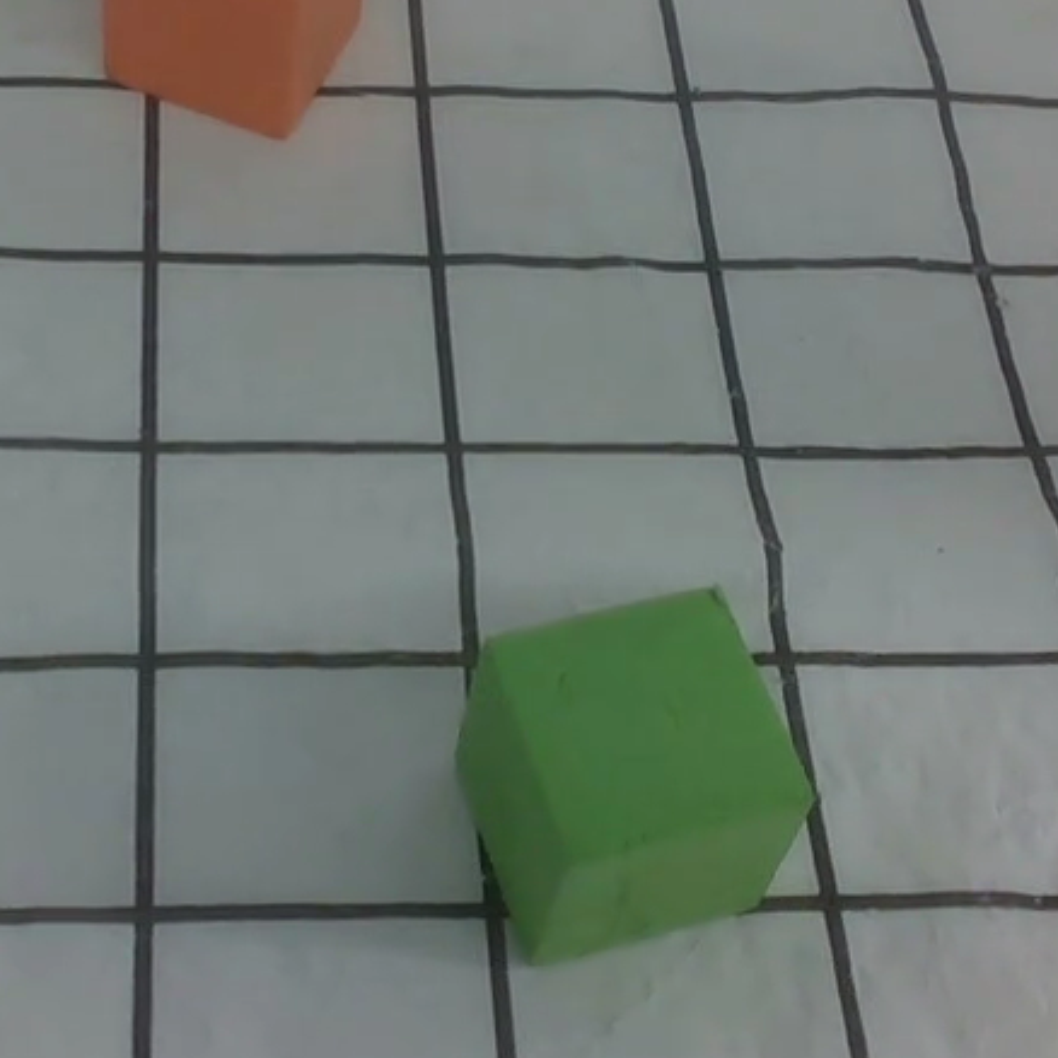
Q: What would you say the width of the green cube is?
[1] 4.5cm
[2] 14.0cm
[3] 24.6cm
[4] 7.9cm
A: 1
Q: Estimate how far from the lens the green cube is.
[1] 28.0cm
[2] 15.6cm
[3] 50.2cm
A: 1
